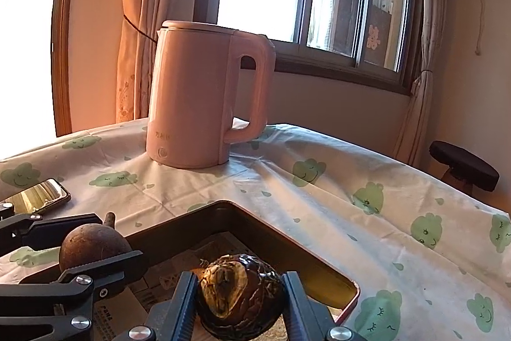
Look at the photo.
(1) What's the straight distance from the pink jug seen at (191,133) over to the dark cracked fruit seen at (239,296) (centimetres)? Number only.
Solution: 33.0
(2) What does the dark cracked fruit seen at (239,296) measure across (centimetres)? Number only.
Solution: 3.6
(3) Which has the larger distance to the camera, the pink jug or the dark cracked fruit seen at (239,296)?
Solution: pink jug
